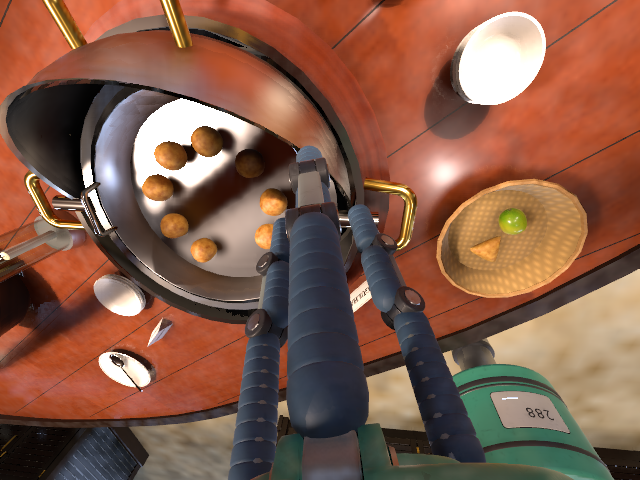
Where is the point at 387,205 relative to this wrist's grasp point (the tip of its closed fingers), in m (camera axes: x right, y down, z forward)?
(0.098, -0.032, 0.217)

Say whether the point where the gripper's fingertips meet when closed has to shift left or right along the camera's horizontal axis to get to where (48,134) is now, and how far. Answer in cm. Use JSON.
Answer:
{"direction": "left", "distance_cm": 32.6}

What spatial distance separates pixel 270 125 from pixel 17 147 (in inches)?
11.25

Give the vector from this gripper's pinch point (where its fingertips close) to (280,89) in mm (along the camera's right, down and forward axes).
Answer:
(-37, -125, 84)

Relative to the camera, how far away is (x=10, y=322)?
2.776 feet

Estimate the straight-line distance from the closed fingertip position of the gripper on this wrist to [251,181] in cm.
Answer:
25.0

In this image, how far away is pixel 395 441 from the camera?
2400 mm

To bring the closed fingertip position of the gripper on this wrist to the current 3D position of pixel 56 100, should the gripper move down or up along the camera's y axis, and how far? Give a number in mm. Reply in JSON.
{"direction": "up", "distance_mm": 139}

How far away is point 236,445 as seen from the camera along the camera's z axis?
0.313 feet

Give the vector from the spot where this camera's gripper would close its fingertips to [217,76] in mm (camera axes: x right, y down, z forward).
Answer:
(-83, -115, 46)

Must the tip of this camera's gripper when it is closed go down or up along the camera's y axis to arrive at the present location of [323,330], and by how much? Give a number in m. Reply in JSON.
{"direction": "down", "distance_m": 0.037}

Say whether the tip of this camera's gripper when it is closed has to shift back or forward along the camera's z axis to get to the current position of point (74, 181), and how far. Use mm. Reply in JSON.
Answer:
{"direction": "forward", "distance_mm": 212}

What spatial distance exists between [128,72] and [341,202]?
29.6 centimetres

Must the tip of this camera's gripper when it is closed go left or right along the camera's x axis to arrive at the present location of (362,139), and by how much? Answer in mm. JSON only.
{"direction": "right", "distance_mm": 56}

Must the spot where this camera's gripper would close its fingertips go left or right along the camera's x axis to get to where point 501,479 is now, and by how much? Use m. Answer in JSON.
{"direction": "right", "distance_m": 0.026}

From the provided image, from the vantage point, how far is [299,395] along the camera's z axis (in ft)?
0.156

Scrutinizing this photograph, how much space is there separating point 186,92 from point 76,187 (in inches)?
12.39

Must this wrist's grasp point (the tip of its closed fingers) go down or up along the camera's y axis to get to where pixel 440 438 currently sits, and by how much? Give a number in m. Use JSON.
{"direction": "down", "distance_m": 0.083}

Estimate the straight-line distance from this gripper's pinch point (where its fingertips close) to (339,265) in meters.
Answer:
0.106

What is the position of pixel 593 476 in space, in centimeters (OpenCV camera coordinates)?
(56.8, 49.1, 56.4)
